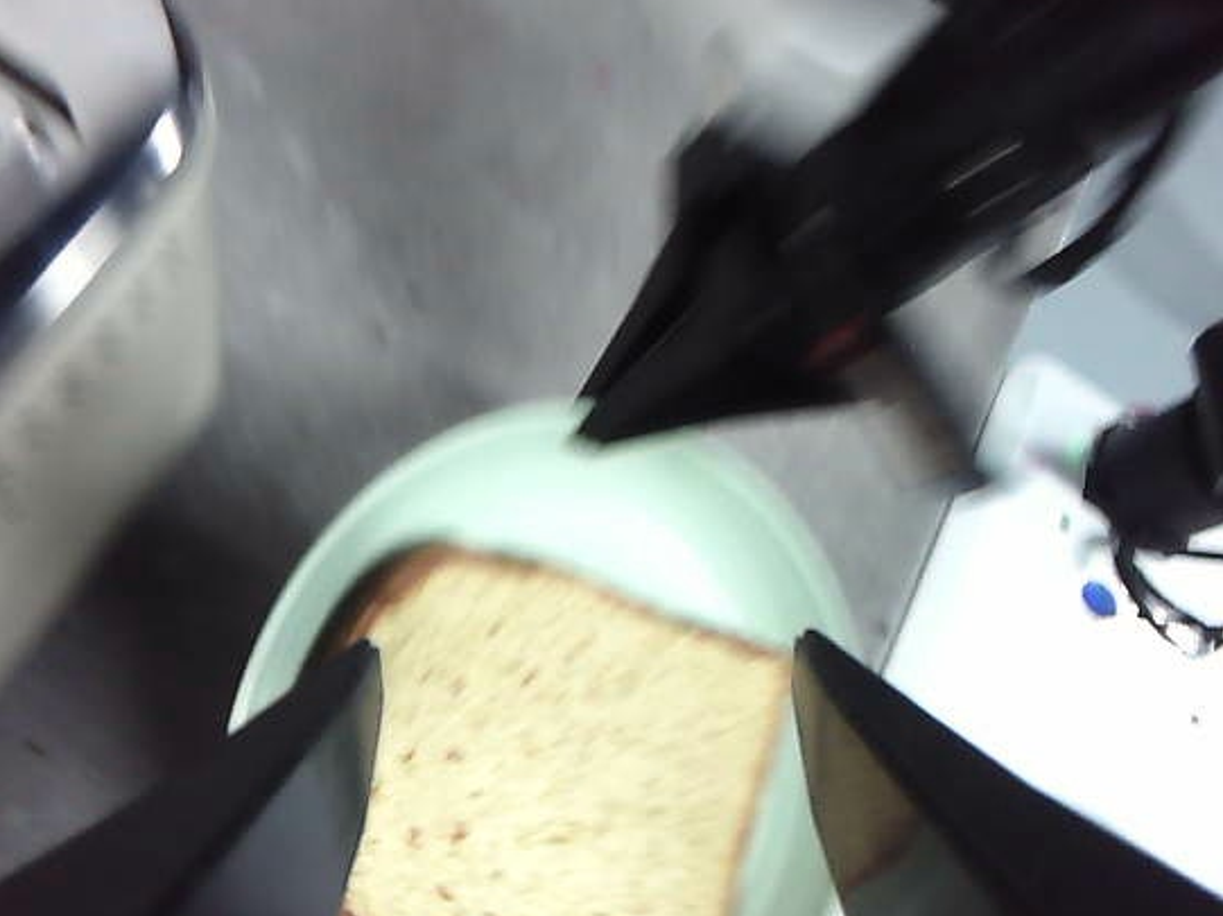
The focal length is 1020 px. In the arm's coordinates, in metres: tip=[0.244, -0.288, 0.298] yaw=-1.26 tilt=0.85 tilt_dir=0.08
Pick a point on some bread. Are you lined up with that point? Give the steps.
Bread: pixel (577, 742)
Spot straight below the gripper: (436, 808)
Error right in the picture: about 0.037 m
Error up in the picture: about 0.017 m
Picture right, in the arm's axes = (cos(yaw), sin(yaw)) = (cos(-1.26), sin(-1.26)) = (0.306, -0.952)
Picture up, in the arm's axes = (-sin(yaw), cos(yaw)) = (0.952, 0.306)
Move = error right * picture right + error up * picture up = 0.037 * (0.306, -0.952) + 0.017 * (0.952, 0.306) = (0.028, -0.030) m
Goal = tip + move = (0.244, -0.288) + (0.028, -0.030) = (0.272, -0.318) m
Length of the move = sqrt(0.028^2 + (-0.030)^2) = 0.041 m
Lined up (within 0.02 m)? 0.041 >= 0.02, so no
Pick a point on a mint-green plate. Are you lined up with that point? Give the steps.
Mint-green plate: pixel (668, 519)
Spot straight below the gripper: (436, 808)
Error right in the picture: about 0.064 m
Error up in the picture: about 0.084 m
Picture right, in the arm's axes = (cos(yaw), sin(yaw)) = (cos(-1.26), sin(-1.26)) = (0.306, -0.952)
Picture up, in the arm's axes = (-sin(yaw), cos(yaw)) = (0.952, 0.306)
Move = error right * picture right + error up * picture up = 0.064 * (0.306, -0.952) + 0.084 * (0.952, 0.306) = (0.100, -0.035) m
Goal = tip + move = (0.244, -0.288) + (0.100, -0.035) = (0.344, -0.323) m
Length of the move = sqrt(0.100^2 + (-0.035)^2) = 0.106 m
Lined up (within 0.02 m)? 0.106 >= 0.02, so no
